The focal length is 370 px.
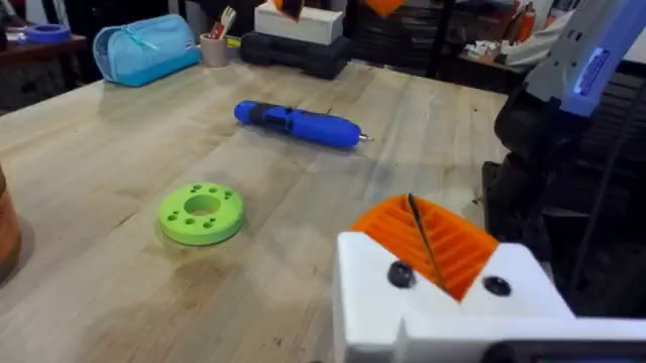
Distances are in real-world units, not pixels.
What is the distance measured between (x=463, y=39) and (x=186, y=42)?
59.10 inches

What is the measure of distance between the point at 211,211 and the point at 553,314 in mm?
367

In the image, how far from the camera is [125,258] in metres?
0.357

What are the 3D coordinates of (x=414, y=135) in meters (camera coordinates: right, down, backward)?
(0.168, -0.088, -0.654)

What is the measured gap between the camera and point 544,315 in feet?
0.334

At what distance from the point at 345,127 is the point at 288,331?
13.06 inches

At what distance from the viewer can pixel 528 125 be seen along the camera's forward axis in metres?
0.403

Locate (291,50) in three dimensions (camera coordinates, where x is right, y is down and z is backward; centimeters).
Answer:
(-6.7, -31.1, -84.9)

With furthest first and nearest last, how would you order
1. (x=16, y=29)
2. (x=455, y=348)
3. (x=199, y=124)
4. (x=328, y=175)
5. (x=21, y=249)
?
1. (x=16, y=29)
2. (x=199, y=124)
3. (x=328, y=175)
4. (x=21, y=249)
5. (x=455, y=348)

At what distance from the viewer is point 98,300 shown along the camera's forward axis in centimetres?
31.7

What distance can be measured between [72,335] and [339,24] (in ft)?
2.688

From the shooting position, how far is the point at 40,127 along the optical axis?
535 mm

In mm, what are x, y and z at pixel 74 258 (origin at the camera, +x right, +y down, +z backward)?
(-234, 70, -350)

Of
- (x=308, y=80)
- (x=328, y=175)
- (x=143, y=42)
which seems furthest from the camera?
(x=308, y=80)

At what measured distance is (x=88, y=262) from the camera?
0.348 meters

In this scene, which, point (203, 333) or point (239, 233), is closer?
point (203, 333)

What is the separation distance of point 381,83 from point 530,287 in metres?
0.801

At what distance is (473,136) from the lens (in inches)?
26.70

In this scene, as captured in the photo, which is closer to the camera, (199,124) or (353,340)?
(353,340)

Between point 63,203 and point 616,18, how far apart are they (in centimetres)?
59.2

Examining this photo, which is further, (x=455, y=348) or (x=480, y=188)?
(x=480, y=188)

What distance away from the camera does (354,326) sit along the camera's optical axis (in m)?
0.097

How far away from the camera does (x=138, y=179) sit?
461 mm
